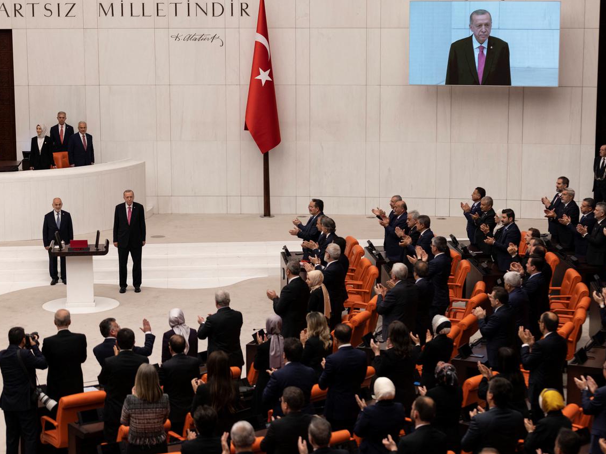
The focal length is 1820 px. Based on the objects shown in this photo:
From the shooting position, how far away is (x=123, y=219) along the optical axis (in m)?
27.3

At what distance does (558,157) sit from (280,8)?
6530 millimetres

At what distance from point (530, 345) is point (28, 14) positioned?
78.1 feet

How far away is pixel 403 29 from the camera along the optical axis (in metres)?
37.5

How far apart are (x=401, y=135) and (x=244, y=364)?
19829 millimetres

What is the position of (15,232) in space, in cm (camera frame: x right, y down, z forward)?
(-517, 9, 3260)

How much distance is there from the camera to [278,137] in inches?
1485

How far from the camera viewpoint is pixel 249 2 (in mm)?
37619

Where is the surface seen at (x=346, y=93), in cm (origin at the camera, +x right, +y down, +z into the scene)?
(91, -280, 3804)

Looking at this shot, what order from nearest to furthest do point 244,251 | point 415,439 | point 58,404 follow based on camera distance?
point 415,439 < point 58,404 < point 244,251

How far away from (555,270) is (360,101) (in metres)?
14.0

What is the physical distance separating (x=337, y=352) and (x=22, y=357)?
2695mm

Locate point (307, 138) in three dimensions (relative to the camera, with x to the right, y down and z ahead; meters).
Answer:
(0.09, -1.88, 38.56)

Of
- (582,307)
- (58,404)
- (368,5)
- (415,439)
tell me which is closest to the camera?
(415,439)

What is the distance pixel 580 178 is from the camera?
3769cm

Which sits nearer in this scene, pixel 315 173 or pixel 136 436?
pixel 136 436

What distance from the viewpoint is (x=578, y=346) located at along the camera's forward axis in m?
23.3

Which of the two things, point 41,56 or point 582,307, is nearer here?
point 582,307

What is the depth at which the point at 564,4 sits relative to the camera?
36.8m

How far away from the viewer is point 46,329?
2409 cm

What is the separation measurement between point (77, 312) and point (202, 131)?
525 inches

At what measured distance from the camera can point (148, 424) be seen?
1301 centimetres

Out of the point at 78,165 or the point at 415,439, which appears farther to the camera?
the point at 78,165
